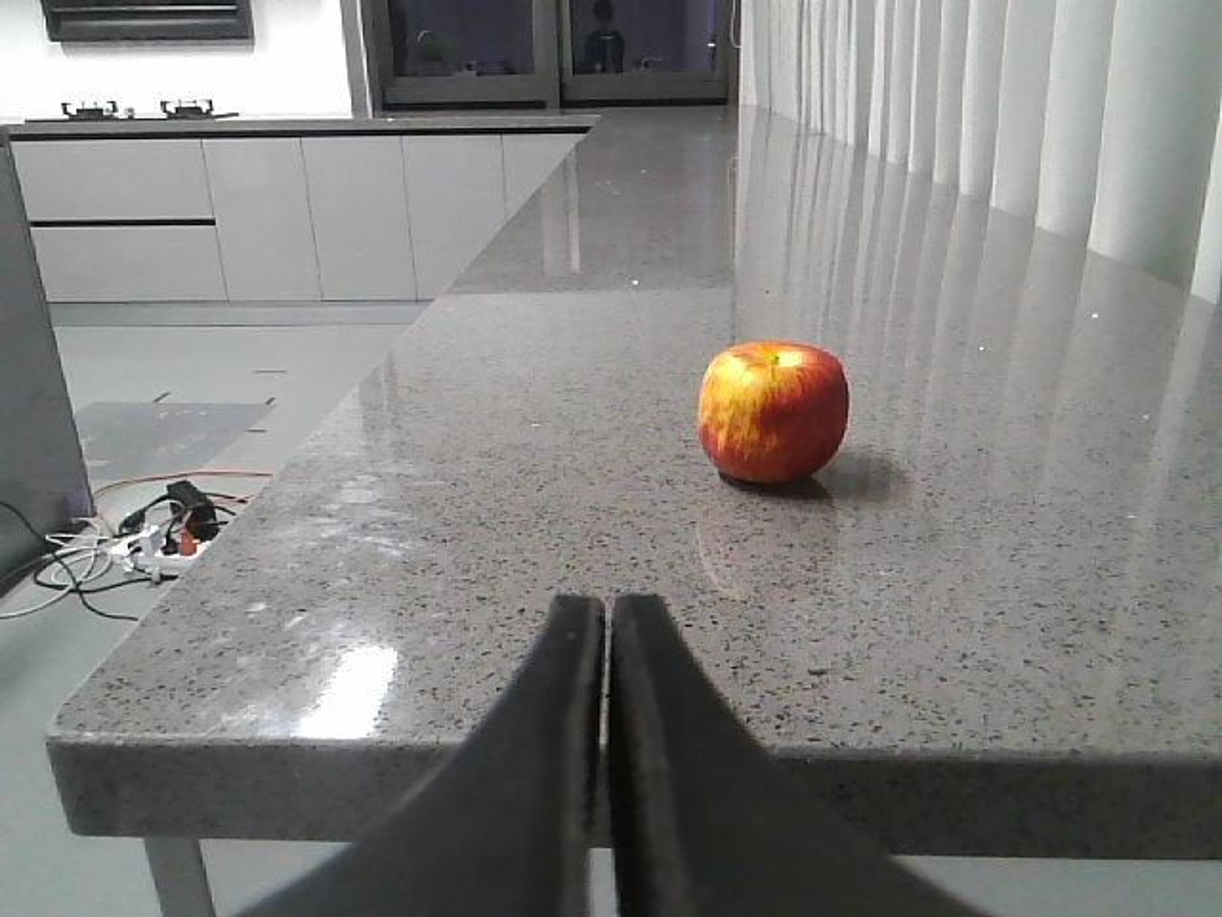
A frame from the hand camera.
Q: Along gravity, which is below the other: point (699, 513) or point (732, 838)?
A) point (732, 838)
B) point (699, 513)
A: B)
